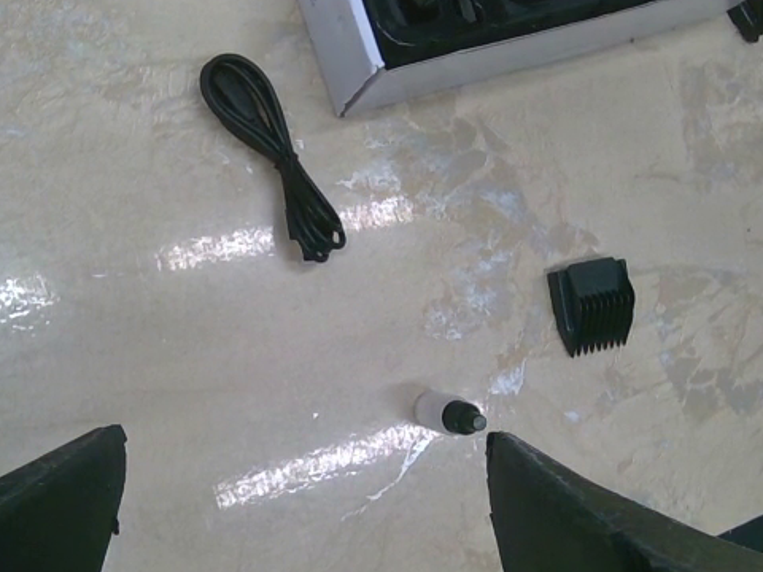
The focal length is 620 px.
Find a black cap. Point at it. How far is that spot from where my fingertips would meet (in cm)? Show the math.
Where the fingertips would meet: pixel (303, 439), depth ≈ 14.8 cm
Black cap: pixel (460, 418), depth ≈ 29.9 cm
Forward = object depth - fingertip depth = 29.9 - 14.8 = 15.1 cm
Right of the fingertips ≈ 6.7 cm
Down from the fingertips ≈ 1.5 cm
Distance = sqrt(forward^2 + right^2 + down^2) = sqrt(15.1^2 + 6.7^2 + 1.5^2) = 16.6 cm
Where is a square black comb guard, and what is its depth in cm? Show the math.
Pixel: (590, 291)
Opposite edges: (584, 263), (605, 348)
Size in pixels = sqrt((605 - 584)^2 + (348 - 263)^2) = 88 px
Physical size ≈ 5.3 cm
Distance = focal length * physical size / size in pixels = 620 * 5.3 / 88 = 37.3 cm
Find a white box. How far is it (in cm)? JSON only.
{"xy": [361, 85], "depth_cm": 28.3}
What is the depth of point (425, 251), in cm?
33.9
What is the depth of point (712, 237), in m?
0.395
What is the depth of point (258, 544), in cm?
31.3
